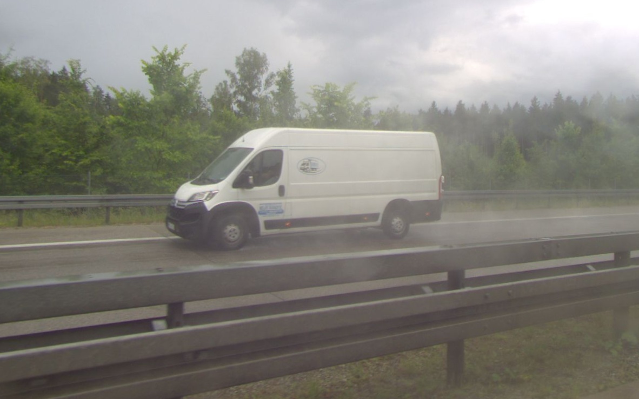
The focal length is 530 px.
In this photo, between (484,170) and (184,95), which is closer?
(484,170)

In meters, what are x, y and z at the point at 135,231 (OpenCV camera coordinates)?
(-4.08, 0.68, 12.04)

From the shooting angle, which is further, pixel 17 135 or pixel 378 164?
pixel 17 135

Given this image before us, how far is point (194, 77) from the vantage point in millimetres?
17979

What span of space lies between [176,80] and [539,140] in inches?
773

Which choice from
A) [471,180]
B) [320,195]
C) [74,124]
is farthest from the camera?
[74,124]

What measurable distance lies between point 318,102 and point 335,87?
3.26 ft

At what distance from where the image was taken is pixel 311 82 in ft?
69.7

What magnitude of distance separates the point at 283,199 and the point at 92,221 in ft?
18.7

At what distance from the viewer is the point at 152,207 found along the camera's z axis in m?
18.2

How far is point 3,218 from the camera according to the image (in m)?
14.5

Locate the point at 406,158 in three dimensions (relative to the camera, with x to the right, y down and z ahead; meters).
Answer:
(2.06, -0.93, 12.45)

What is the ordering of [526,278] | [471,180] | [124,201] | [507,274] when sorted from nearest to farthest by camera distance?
[526,278], [507,274], [471,180], [124,201]

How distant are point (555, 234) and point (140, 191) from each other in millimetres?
12540

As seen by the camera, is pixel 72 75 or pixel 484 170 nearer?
pixel 484 170

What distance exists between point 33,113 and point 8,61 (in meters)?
1.65

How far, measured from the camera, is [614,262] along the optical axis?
15.3 feet

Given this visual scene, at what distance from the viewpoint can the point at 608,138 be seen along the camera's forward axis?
29881 mm

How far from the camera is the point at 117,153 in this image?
57.2ft

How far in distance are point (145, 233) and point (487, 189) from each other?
8.32 meters

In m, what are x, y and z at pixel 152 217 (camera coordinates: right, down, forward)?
(-4.63, 0.48, 14.98)

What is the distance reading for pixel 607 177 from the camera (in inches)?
1244

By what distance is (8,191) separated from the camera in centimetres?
1310
